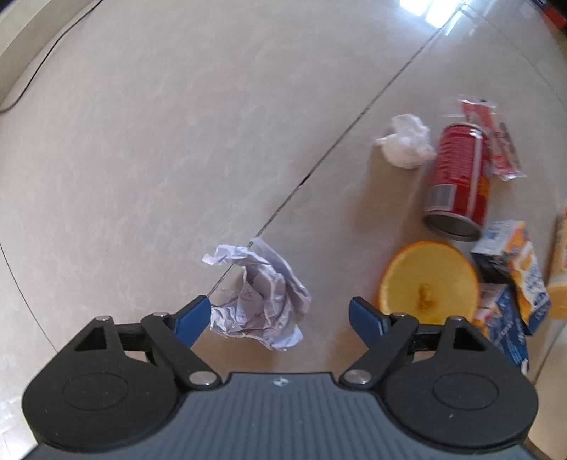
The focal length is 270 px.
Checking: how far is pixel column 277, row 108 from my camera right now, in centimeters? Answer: 20.1
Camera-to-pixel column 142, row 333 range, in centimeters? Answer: 8.4
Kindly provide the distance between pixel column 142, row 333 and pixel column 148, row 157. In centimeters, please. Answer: 16.6
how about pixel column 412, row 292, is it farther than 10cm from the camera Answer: yes
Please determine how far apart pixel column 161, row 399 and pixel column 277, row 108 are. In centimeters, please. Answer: 21.1
